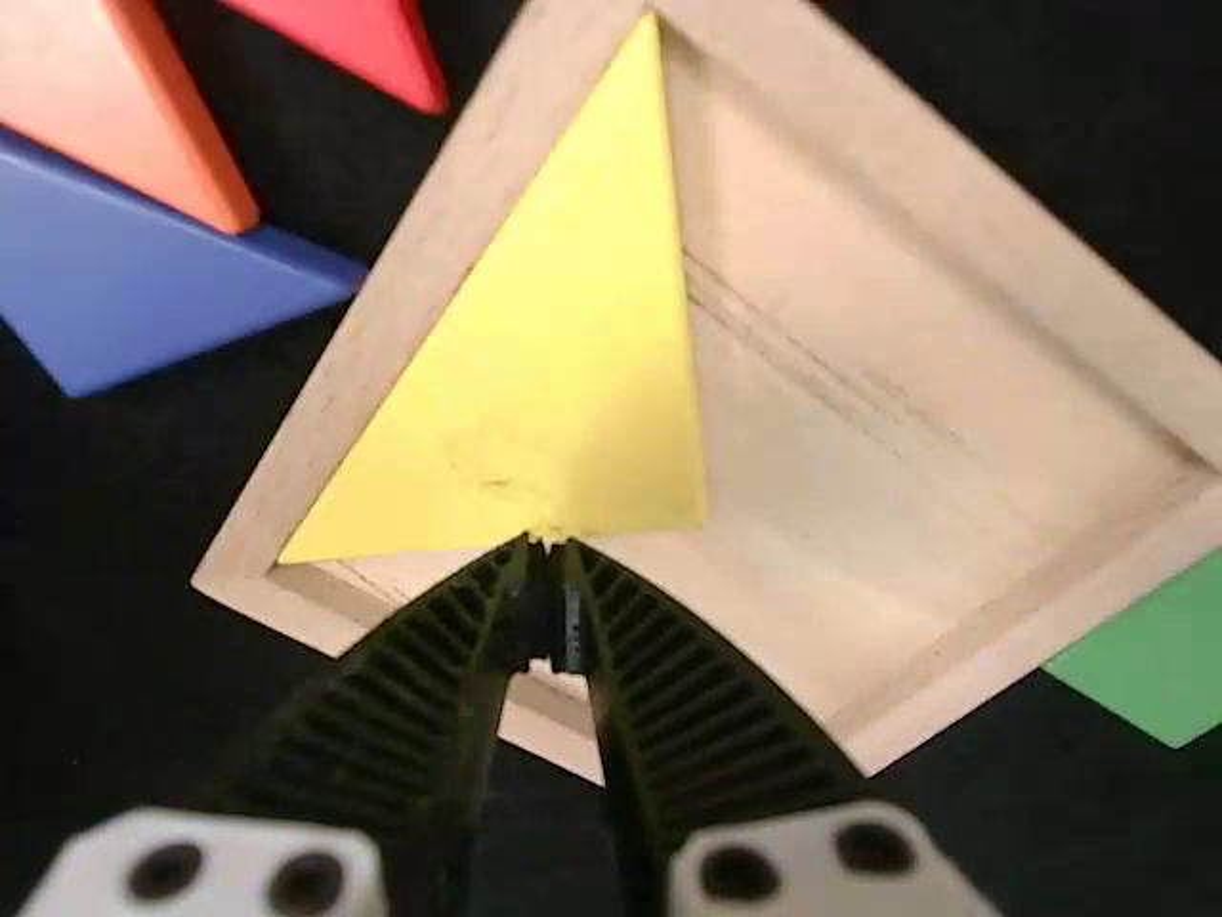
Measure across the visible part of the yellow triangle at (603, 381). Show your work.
Real size: about 4.3 cm
Opposite edges: (462, 286), (701, 448)
Size in the image = sqrt((701 - 462)^2 + (448 - 286)^2) = 289 px
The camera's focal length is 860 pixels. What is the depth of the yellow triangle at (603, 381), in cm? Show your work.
Distance from the camera = focal length * real size / size in the image = 860 * 4.3 / 289 = 12.8 cm
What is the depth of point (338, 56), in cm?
10.1
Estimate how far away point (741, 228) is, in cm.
11.6
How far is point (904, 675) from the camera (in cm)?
16.0
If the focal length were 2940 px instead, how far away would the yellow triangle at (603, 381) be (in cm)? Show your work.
Distance from the camera = focal length * real size / size in the image = 2940 * 4.3 / 289 = 43.7 cm
